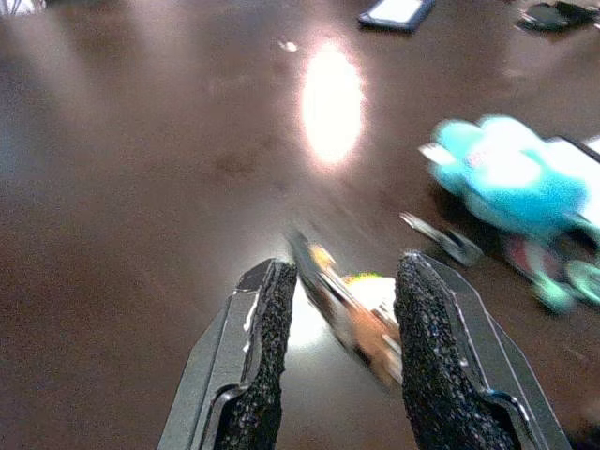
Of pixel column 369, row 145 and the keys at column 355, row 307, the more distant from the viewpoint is pixel column 369, row 145.
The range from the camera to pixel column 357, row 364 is 189 millimetres.
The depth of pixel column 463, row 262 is 220 millimetres.
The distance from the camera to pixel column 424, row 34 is 416 millimetres.
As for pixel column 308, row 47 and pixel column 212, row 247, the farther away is pixel column 308, row 47.
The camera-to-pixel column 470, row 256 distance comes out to 222 millimetres.
